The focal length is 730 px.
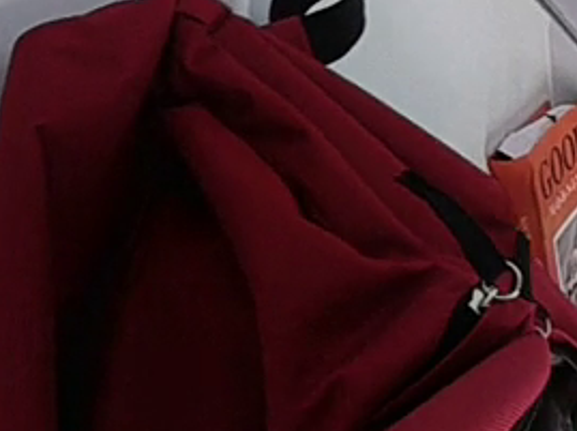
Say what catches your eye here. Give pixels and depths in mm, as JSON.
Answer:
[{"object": "orange book", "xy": [560, 198], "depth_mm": 606}]

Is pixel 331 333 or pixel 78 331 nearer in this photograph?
pixel 331 333

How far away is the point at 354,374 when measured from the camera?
0.186m

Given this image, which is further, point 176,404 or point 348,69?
point 348,69

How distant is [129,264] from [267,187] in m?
0.061

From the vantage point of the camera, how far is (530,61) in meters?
0.657

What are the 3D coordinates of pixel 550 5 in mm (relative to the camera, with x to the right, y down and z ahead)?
(297, -237, 770)

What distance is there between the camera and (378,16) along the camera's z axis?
1.488 feet

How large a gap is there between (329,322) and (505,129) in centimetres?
44.4

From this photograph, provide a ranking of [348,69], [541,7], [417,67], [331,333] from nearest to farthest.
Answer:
1. [331,333]
2. [348,69]
3. [417,67]
4. [541,7]

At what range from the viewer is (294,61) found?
0.289 metres

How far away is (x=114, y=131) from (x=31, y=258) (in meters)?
0.057

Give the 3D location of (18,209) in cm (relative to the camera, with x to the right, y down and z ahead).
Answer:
(-8.1, -0.2, 21.0)

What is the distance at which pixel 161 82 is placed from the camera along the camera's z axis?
0.260 metres

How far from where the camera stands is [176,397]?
0.236 m

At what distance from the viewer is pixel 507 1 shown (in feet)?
2.062

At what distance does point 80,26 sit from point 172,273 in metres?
0.091

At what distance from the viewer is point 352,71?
0.426m
